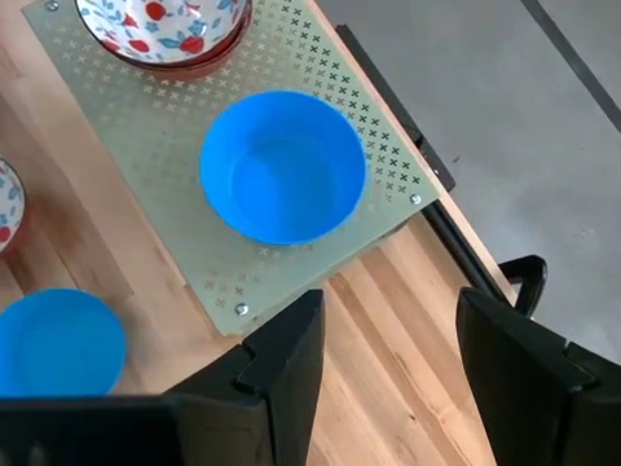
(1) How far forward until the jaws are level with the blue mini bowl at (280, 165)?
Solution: approximately 251 mm
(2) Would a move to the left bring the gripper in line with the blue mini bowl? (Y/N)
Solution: Y
